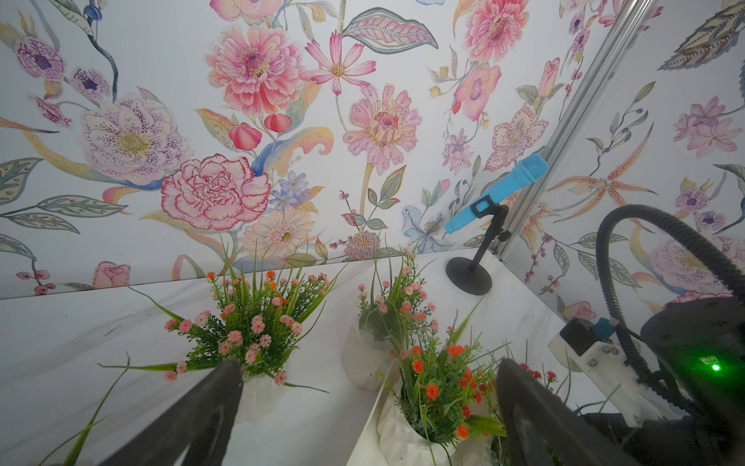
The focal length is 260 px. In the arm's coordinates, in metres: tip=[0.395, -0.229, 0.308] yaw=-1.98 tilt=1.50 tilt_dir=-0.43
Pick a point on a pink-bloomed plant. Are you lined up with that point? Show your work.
Pink-bloomed plant: at (249, 331)
Going straight down, the gripper lands: below the image
Offset right in the image ≈ -0.085 m
Offset up in the image ≈ 0.109 m
Image right, in the arm's axes = (cos(yaw), sin(yaw)) = (cos(-1.98), sin(-1.98)) = (-0.398, -0.917)
Image up, in the arm's axes = (-sin(yaw), cos(yaw)) = (0.917, -0.398)
Move = offset right · image right + offset up · image up = -0.085 · (-0.398, -0.917) + 0.109 · (0.917, -0.398) = (0.134, 0.035) m
Goal = tip + move = (0.395, -0.229) + (0.134, 0.035) = (0.529, -0.194) m
Distance to move = √(0.134² + 0.035²) = 0.138 m
Lined up (within 0.02 m)? 0.138 ≥ 0.02, so no
